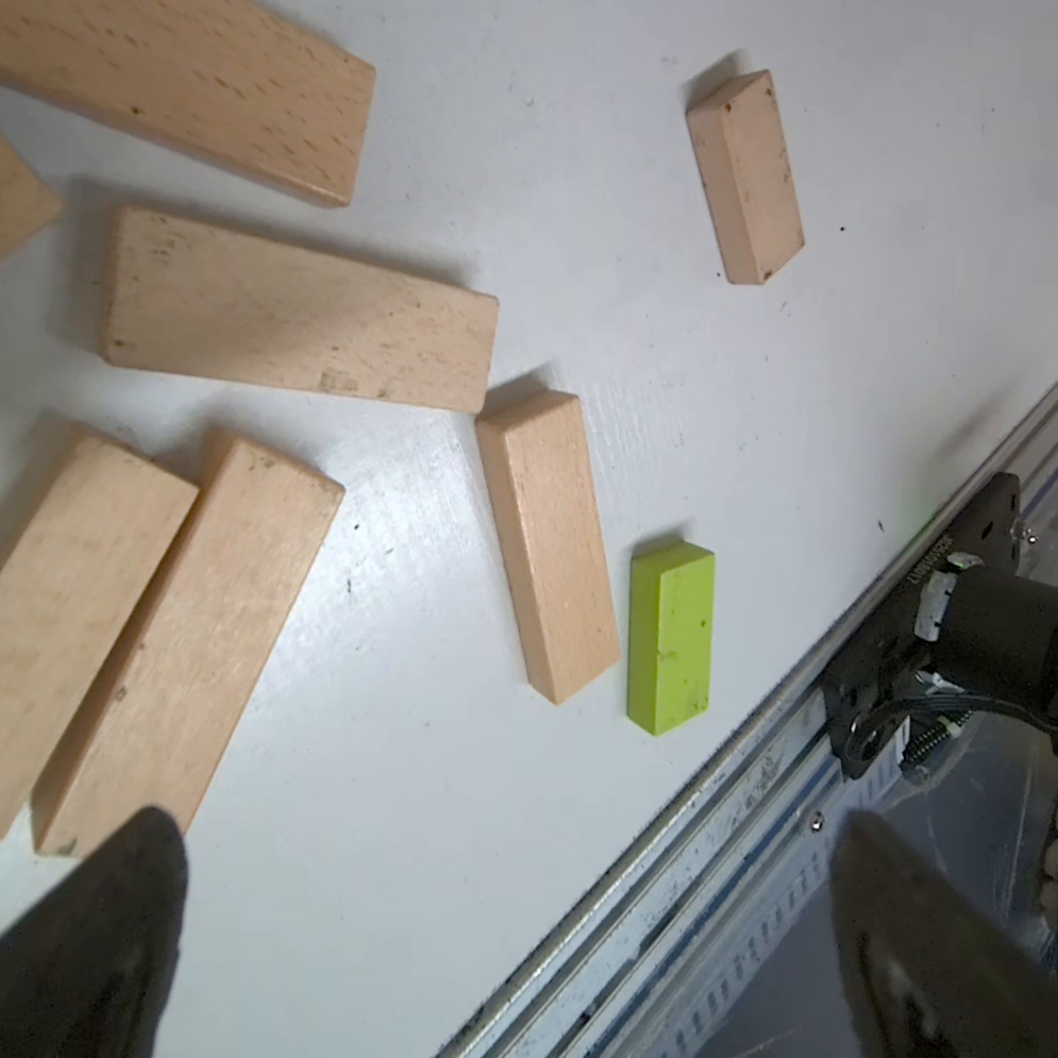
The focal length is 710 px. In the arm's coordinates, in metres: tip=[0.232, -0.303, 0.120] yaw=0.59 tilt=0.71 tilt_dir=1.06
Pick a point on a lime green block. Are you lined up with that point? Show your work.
Lime green block: pixel (678, 572)
Where the gripper would land if lowered straight down: (276, 627)
Gap right in the picture ~ 0.138 m
Gap up in the picture ~ -0.017 m (measured in the arm's xy plane; from this camera angle, the point appears above the landing spot)
Picture right, in the arm's axes = (cos(yaw), sin(yaw)) = (cos(0.59), sin(0.59)) = (0.831, 0.556)
Picture up, in the arm's axes = (-sin(yaw), cos(yaw)) = (-0.556, 0.831)
Move = gap right * picture right + gap up * picture up = 0.138 * (0.831, 0.556) + (-0.017) * (-0.556, 0.831) = (0.124, 0.063) m
Target = tip + move = (0.232, -0.303) + (0.124, 0.063) = (0.356, -0.240) m
Distance to move = sqrt(0.124**2 + 0.063**2) = 0.139 m
Lined up (within 0.02 m)? 0.139 >= 0.02, so no
